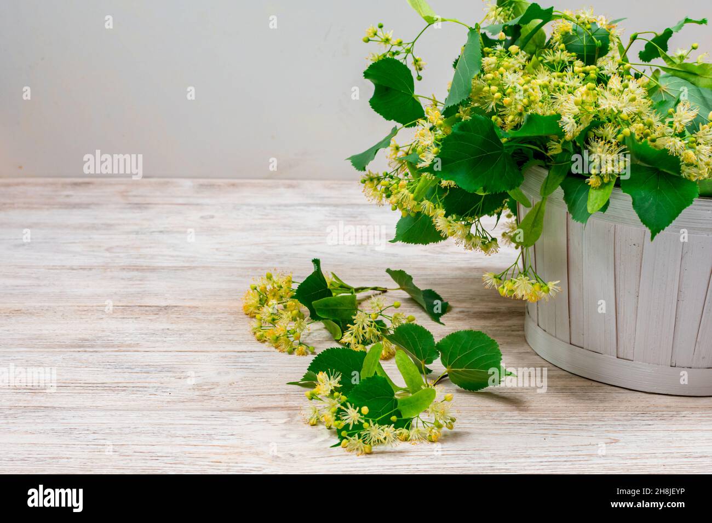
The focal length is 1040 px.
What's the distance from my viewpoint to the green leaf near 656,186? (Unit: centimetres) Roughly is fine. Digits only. 79
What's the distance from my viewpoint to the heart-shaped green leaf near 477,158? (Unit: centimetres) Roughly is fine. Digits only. 82
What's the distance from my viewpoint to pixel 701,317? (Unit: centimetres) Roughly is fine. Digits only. 84
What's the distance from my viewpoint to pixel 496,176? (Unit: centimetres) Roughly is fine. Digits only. 82
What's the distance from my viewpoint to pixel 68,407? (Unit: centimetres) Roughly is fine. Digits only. 89
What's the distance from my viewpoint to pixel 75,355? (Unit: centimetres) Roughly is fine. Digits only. 98
